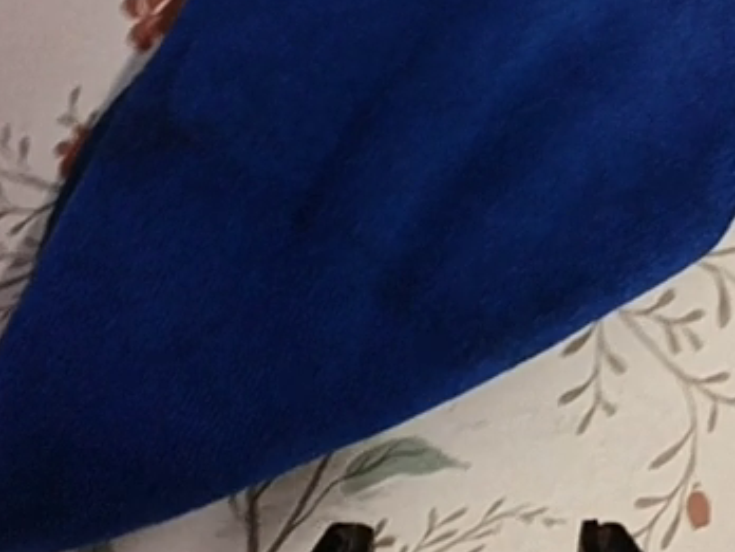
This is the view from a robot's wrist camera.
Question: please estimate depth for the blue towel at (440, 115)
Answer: approximately 0.148 m

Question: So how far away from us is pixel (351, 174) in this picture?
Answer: approximately 0.147 m

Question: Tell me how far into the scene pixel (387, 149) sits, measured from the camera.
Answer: approximately 0.148 m

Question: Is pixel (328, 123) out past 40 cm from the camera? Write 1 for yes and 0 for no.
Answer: 0

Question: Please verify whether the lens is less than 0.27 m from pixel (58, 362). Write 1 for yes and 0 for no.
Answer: 1

